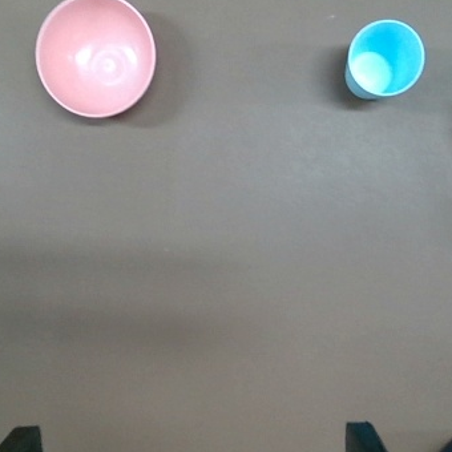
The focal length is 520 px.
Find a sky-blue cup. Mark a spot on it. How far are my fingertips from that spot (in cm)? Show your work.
Where the fingertips would meet: pixel (196, 430), depth ≈ 16.4 cm
Sky-blue cup: pixel (384, 64), depth ≈ 58.8 cm
Forward = object depth − fingertip depth = 58.8 − 16.4 = 42.4 cm
Right of the fingertips ≈ 18.8 cm
Down from the fingertips ≈ -26.5 cm
Distance = √(forward² + right² + down²) = √(42.4² + 18.8² + (-26.5)²) = 53.4 cm
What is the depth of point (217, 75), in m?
0.604
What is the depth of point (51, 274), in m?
0.642
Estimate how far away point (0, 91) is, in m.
0.618
